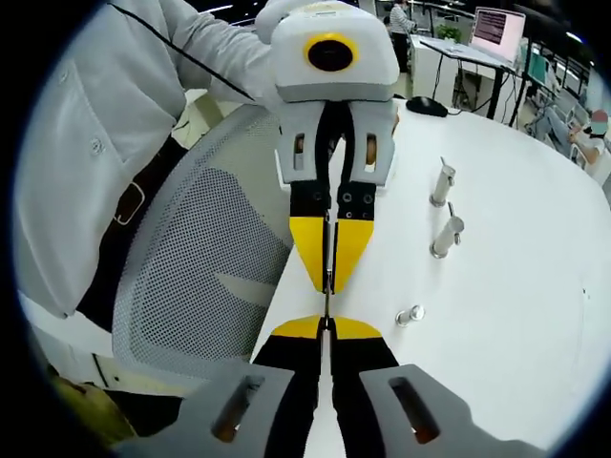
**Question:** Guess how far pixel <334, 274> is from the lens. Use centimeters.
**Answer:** roughly 11.7 cm

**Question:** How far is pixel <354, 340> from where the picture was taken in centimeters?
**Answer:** roughly 8.0 cm

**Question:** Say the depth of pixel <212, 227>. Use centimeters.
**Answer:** roughly 22.1 cm

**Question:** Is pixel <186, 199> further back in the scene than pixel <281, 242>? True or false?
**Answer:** false

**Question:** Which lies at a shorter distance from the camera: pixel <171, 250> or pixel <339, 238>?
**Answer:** pixel <339, 238>

